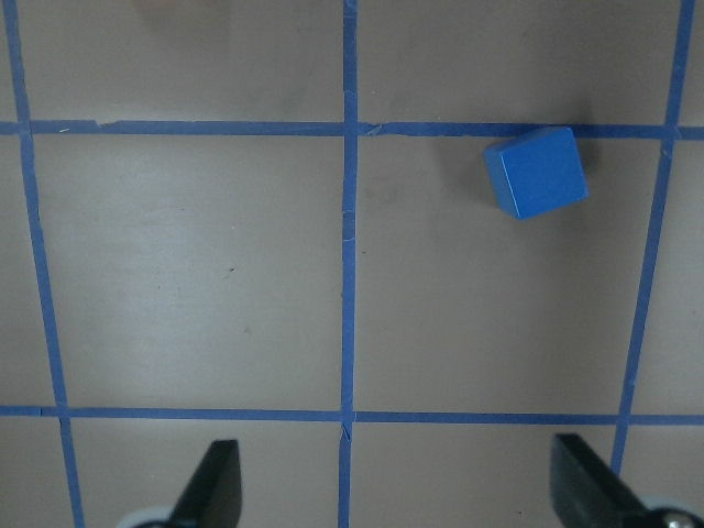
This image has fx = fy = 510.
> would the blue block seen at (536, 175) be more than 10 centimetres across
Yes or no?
No.
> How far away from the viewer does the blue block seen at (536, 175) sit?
33.9 centimetres.
